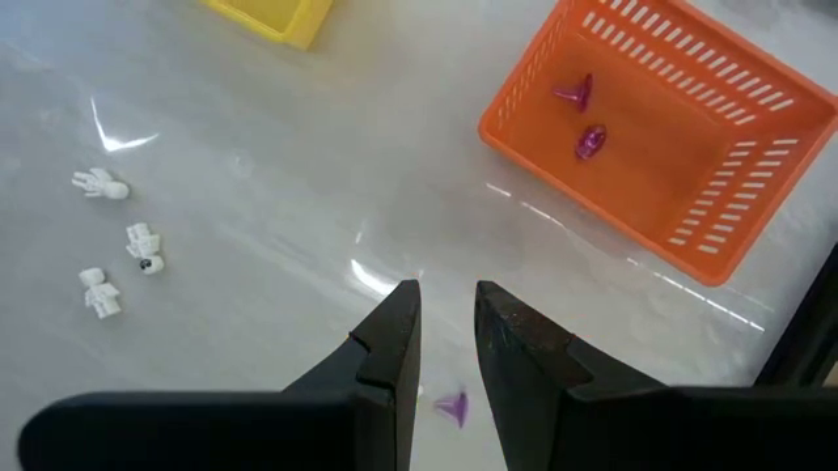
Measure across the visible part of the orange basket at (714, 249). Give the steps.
Physical size: about 15.2 cm
Opposite edges: (535, 37), (783, 199)
Size in pixels = sqrt((783 - 535)^2 + (199 - 37)^2) = 296 px
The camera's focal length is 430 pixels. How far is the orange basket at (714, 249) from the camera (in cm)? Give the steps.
Distance from the camera = focal length * physical size / size in pixels = 430 * 15.2 / 296 = 22.1 cm
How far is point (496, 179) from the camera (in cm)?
27.9
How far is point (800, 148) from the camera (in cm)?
21.9
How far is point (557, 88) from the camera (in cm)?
27.1
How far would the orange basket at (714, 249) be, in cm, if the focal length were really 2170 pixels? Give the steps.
Distance from the camera = focal length * physical size / size in pixels = 2170 * 15.2 / 296 = 111.4 cm
